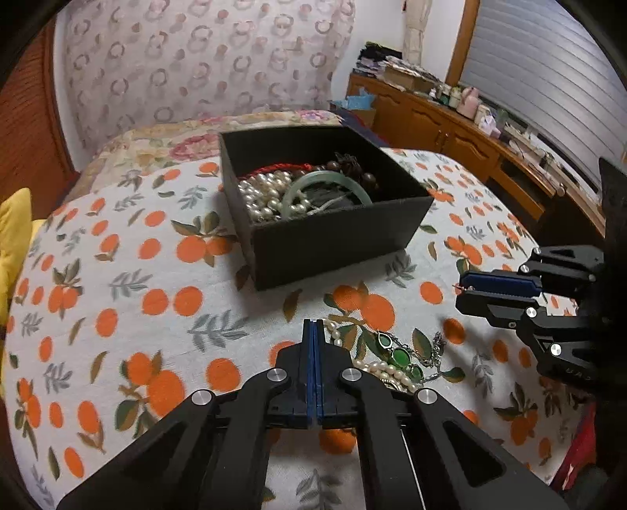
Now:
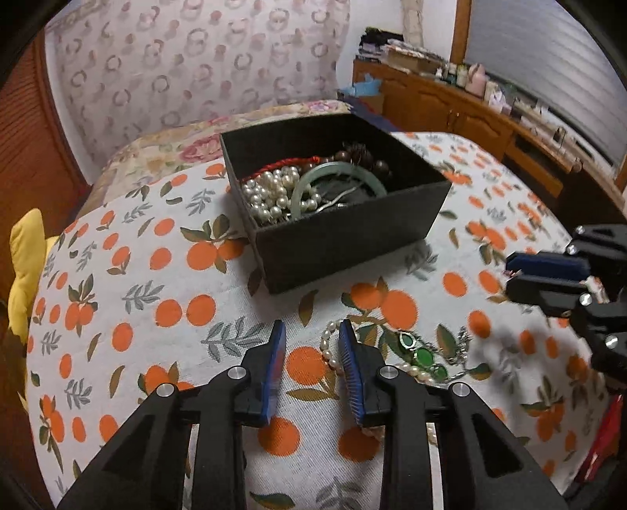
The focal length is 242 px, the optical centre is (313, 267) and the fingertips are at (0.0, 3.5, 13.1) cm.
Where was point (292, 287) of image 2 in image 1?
[278, 285]
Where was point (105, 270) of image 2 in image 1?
[93, 255]
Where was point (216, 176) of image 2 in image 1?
[209, 174]
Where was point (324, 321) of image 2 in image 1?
[307, 319]
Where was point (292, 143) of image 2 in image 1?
[286, 149]
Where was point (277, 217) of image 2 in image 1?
[267, 218]
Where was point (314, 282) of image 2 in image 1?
[299, 282]
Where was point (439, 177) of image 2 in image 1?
[422, 193]
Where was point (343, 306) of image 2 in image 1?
[326, 305]
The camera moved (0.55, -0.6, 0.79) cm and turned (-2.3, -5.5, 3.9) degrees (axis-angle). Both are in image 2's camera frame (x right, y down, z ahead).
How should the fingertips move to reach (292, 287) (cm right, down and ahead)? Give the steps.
Match in image 1: (278, 285)
Lens distortion: small
Without the rotation = (278, 285) rotated by (2.3, 5.5, -3.9) degrees = (302, 277)
Shift in x = 302 - 292 = 10 px
Pixels from centre = 302 - 313 = -11 px
Depth = (focal length * move right - pixels from centre * move ahead) / shift = (242 * 0.55 - (-11) * 0.79) / 10 = (133.1 - (-8.69)) / 10 = 141.79 / 10 = 14.2 cm
Right of the camera = (x - centre x) * depth / focal length = (292 - 313) * 14.2 / 242 = -1.2 cm
Down from the camera = (y - centre y) * depth / focal length = (287 - 267) * 14.2 / 242 = 1.2 cm
From the fingertips = (right, down, depth) - fingertips = (-1.2, 1.2, 14.2) - (0.0, 3.5, 13.1) = (-1.2, -2.3, 1.1) cm
If I closed now, would that point be between the fingertips? no
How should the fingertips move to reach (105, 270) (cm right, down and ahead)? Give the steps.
Match in image 1: (93, 255)
Lens distortion: too large to triangulate
Depth: about 15.2 cm
Right of the camera: about -18.1 cm
Down from the camera: about 0.3 cm
From the fingertips = (right, down, depth) - fingertips = (-18.1, 0.3, 15.2) - (0.0, 3.5, 13.1) = (-18.1, -3.2, 2.1) cm
If I closed now, would that point be between the fingertips? no
